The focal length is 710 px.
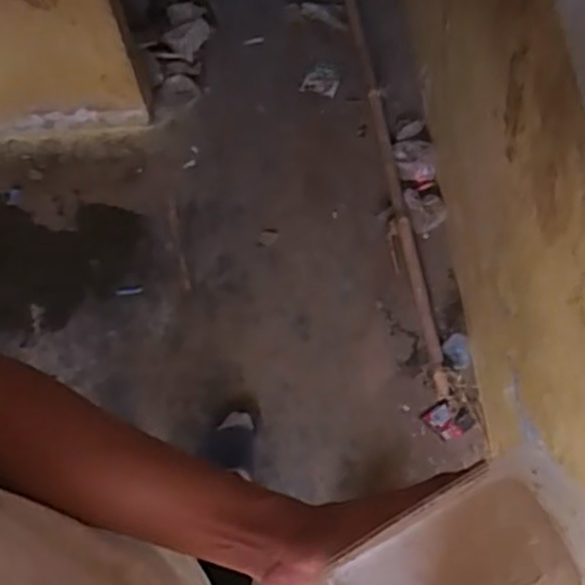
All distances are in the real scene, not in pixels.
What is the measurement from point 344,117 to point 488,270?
2.356 ft

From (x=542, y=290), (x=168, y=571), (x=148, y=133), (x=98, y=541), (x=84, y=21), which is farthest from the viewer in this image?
(x=148, y=133)

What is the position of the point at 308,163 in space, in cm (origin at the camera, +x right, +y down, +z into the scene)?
(4.2, -32.9, 180.3)

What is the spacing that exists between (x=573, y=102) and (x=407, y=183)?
838mm

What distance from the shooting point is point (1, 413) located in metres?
0.392

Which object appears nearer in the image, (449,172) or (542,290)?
(542,290)

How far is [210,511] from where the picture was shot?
16.94 inches

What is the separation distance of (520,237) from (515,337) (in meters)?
0.203

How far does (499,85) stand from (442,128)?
47.4 cm

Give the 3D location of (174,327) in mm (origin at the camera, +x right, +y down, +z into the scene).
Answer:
(-262, 78, 1600)

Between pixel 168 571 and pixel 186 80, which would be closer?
pixel 168 571

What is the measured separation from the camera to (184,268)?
5.461ft

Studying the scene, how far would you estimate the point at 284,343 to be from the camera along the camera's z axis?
1.575m

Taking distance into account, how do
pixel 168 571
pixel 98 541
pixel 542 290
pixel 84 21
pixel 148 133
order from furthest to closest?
pixel 148 133 → pixel 84 21 → pixel 542 290 → pixel 168 571 → pixel 98 541

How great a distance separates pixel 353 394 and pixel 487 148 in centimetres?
58.3

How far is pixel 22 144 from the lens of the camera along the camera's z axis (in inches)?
71.98

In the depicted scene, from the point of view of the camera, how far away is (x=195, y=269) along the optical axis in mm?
1661

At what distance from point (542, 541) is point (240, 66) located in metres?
1.713

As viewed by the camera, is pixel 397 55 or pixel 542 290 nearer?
pixel 542 290

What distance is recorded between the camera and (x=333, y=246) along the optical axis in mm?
1677

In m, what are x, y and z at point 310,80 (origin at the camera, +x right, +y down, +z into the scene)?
(0.050, -0.573, 1.902)

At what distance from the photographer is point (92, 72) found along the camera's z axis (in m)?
1.658

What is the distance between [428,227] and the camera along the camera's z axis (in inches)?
66.02
